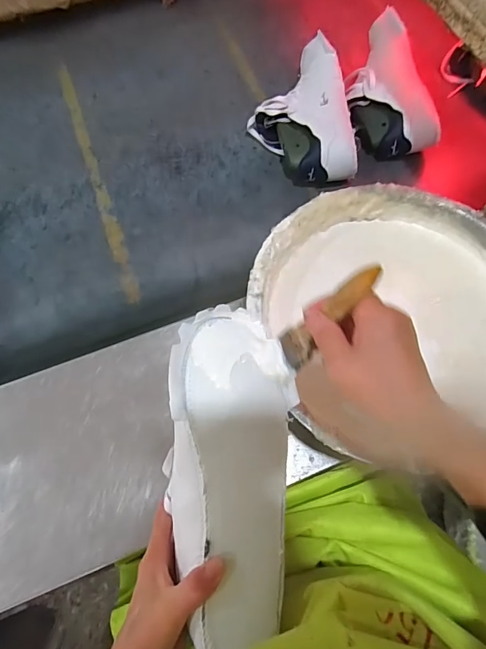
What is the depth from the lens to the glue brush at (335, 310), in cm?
32.1
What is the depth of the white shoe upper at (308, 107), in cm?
67.7
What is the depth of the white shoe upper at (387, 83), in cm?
67.9
